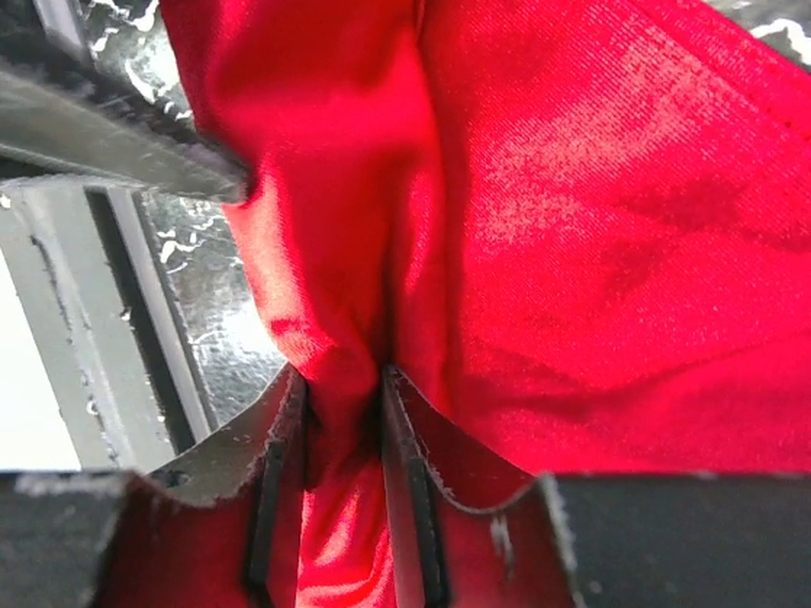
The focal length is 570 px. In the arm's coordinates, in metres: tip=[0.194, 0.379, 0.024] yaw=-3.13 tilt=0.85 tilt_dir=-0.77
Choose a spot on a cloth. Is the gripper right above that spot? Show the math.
Cloth: at (531, 166)
Spot straight below the gripper: (374, 358)
Offset right in the picture ≈ 0.042 m
Offset up in the picture ≈ 0.054 m
Picture right, in the arm's axes = (cos(yaw), sin(yaw)) = (cos(-3.13), sin(-3.13)) = (-1.000, -0.012)
Picture up, in the arm's axes = (-sin(yaw), cos(yaw)) = (0.012, -1.000)
Move = offset right × picture right + offset up × picture up = 0.042 × (-1.000, -0.012) + 0.054 × (0.012, -1.000) = (-0.041, -0.055) m
Target = tip + move = (0.194, 0.379) + (-0.041, -0.055) = (0.153, 0.324) m
Length of the move = √((-0.041)² + (-0.055)²) = 0.069 m
Lined up (within 0.02 m)? 0.069 ≥ 0.02, so no
